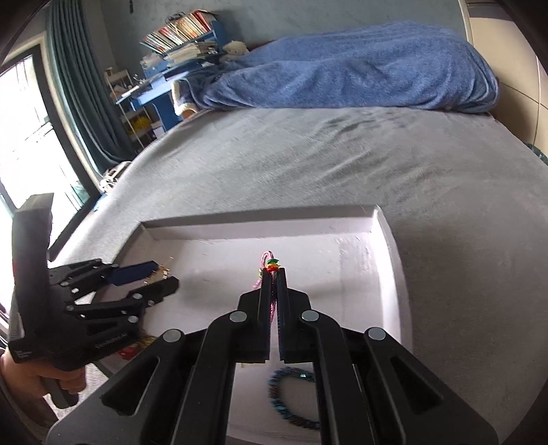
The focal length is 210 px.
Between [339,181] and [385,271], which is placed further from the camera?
[339,181]

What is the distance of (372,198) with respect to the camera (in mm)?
241

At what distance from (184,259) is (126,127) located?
2.092 metres

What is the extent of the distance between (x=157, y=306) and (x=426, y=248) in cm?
28.2

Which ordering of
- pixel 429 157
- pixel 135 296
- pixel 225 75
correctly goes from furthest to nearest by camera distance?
pixel 225 75 > pixel 429 157 > pixel 135 296

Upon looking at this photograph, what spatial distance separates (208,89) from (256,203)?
30.49 inches

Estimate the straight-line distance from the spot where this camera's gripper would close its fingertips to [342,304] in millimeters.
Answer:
64

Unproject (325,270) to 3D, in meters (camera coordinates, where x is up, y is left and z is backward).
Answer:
(-0.040, -0.047, -0.177)

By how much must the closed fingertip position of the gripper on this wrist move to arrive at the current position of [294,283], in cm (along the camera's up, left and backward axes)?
(-1.4, -1.9, -4.7)

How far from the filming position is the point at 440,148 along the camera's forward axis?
11.47 inches

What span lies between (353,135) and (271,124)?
0.815 feet

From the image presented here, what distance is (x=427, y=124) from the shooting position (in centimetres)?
38.5

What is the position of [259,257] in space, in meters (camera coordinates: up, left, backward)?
(-0.032, 0.011, -0.205)

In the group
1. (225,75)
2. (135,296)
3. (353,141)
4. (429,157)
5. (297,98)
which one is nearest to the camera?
(135,296)

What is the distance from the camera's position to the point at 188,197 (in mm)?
341

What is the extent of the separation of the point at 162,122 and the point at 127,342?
1892 millimetres

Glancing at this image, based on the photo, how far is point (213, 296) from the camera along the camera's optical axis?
185mm

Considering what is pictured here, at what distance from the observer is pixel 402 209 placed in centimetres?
21.3

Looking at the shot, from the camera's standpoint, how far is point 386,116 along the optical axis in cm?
44.4

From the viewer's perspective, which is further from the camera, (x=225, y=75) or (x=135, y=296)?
(x=225, y=75)

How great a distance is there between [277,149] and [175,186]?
21.5 centimetres

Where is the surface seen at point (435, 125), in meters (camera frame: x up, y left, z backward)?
(0.254, -0.420, -0.374)

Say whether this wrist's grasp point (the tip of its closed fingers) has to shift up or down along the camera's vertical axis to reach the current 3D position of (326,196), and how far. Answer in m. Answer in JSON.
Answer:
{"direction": "up", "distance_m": 0.072}

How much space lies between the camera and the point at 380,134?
0.364 metres

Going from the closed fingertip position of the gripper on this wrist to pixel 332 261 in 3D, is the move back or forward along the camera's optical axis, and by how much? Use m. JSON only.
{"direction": "forward", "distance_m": 0.052}

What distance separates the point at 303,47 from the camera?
0.696 m

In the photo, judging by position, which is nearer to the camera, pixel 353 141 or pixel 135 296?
pixel 135 296
